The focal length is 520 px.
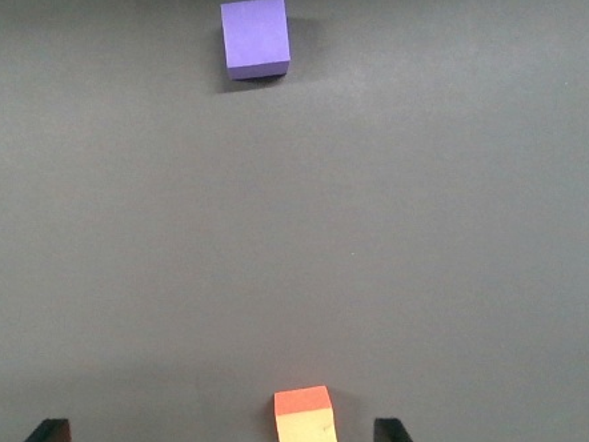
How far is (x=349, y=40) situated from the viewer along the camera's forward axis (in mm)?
566

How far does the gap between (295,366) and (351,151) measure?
25.2cm

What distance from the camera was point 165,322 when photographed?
22.68 inches

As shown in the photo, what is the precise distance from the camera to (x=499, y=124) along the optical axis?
1.911 ft

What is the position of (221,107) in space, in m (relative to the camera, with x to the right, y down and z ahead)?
(-0.079, -0.123, 0.563)

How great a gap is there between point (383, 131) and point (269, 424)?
358 millimetres

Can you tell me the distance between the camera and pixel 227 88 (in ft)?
1.84

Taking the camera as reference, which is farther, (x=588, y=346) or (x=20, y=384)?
(x=588, y=346)

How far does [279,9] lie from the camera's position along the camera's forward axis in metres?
0.50

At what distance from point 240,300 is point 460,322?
25.1 cm

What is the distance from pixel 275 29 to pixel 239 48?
0.126 feet

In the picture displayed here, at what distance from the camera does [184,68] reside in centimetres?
55.7

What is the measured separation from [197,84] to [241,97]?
1.95 inches

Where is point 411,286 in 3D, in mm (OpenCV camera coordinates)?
(130, 75, 590)

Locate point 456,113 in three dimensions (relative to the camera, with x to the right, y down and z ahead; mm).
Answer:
(172, -114, 579)

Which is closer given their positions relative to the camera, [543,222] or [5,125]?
[5,125]

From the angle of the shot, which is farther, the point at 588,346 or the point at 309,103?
the point at 588,346

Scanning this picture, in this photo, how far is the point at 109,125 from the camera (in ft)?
1.82

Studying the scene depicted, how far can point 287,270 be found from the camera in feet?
1.90

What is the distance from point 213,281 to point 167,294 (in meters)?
0.06

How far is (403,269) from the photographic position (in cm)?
58.8
